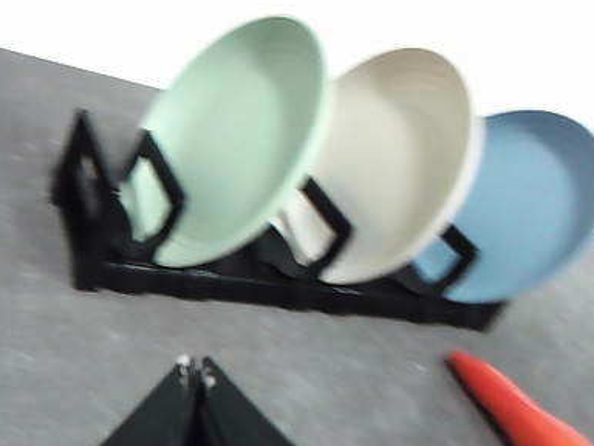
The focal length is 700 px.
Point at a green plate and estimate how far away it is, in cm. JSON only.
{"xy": [238, 138], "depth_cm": 53.9}
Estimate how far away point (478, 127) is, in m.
0.525
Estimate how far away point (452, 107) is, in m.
0.555
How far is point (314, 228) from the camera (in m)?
0.617
